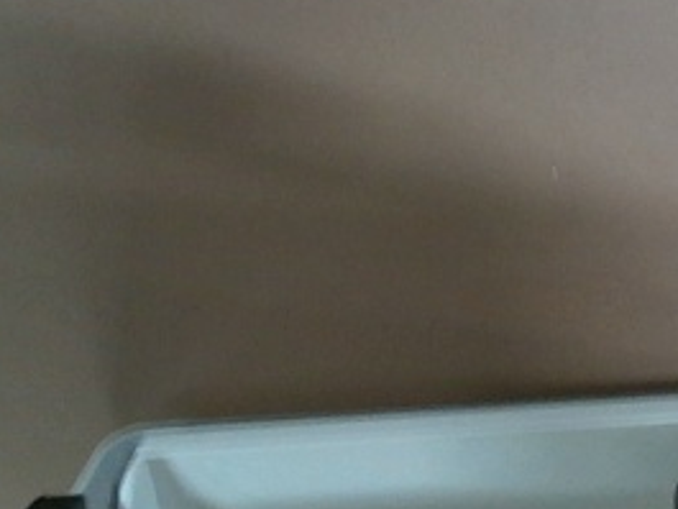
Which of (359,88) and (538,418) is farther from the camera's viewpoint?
(538,418)

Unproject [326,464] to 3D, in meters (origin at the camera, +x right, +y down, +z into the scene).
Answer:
(-0.004, 0.074, 0.367)

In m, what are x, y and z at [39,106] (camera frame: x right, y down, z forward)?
(-0.098, -0.050, 0.335)

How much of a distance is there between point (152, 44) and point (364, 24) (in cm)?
6.9

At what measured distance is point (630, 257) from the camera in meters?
0.336

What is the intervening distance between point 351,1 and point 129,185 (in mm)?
101

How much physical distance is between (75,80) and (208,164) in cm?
5.1

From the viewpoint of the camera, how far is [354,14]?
30.8 centimetres

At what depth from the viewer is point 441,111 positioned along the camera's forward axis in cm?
32.0

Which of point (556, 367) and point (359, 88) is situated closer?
point (359, 88)

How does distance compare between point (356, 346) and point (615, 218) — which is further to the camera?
point (356, 346)

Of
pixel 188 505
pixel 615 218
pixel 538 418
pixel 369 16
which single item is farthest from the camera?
pixel 188 505

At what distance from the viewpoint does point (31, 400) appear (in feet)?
1.287

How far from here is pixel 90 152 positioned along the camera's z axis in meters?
0.341

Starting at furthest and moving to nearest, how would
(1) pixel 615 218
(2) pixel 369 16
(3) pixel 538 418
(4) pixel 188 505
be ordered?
(4) pixel 188 505
(3) pixel 538 418
(1) pixel 615 218
(2) pixel 369 16

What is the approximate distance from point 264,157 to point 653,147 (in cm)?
12.9

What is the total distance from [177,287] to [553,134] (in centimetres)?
14.3

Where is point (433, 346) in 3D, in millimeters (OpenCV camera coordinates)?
(35, 33, 362)

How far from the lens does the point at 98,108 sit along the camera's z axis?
33.3 cm

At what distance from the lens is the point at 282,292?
0.359 metres

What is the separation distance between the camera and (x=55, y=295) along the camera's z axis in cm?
36.9

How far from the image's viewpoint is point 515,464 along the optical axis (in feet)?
1.165

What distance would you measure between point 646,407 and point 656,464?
19 mm
